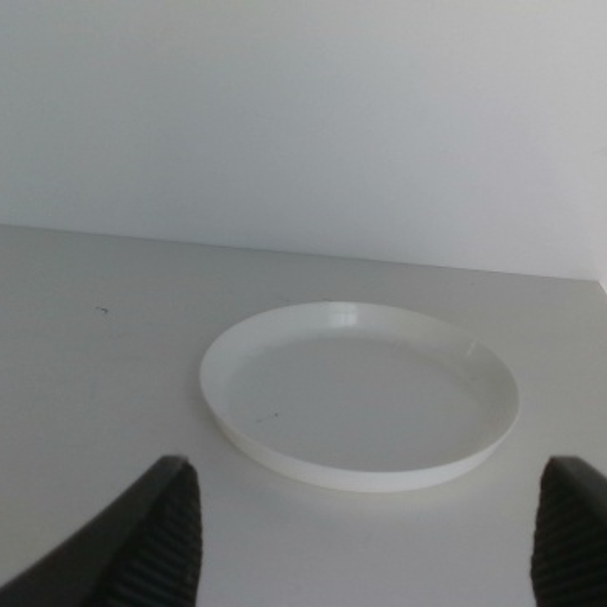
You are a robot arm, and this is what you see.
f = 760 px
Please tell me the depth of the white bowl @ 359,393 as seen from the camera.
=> approximately 0.459m
